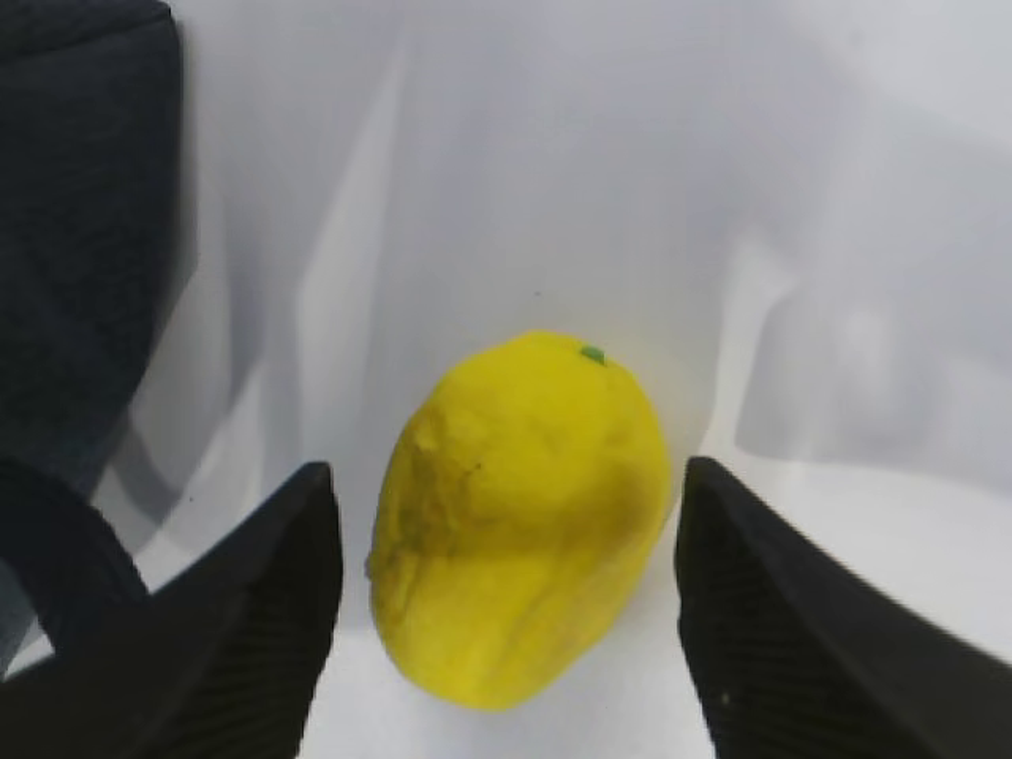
the lemon - width - 5 cm
the lemon z-depth - 12 cm
